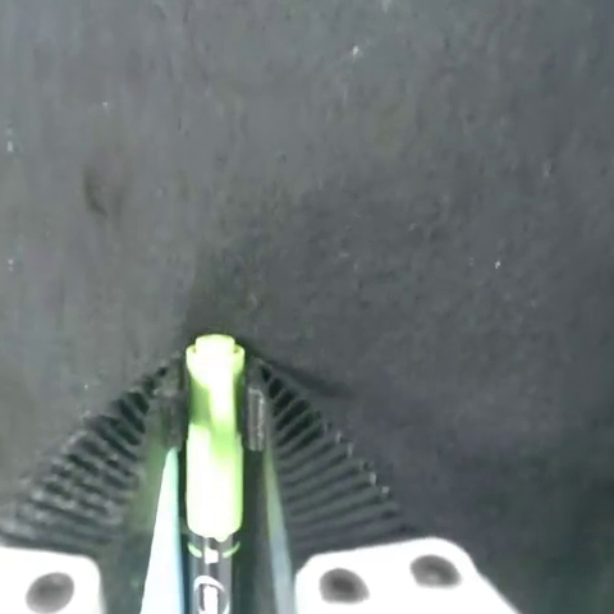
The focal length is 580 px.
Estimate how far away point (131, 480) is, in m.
0.091
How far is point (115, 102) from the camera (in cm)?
10.6
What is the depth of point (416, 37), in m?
0.101
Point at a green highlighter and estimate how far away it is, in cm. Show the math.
Position in the image: (214, 499)
Endpoints: (186, 474), (242, 474)
Size in pixels = 242 - 186 = 56 px
Physical size ≈ 1.2 cm
Distance from the camera = focal length * physical size / size in pixels = 580 * 1.2 / 56 = 12.4 cm
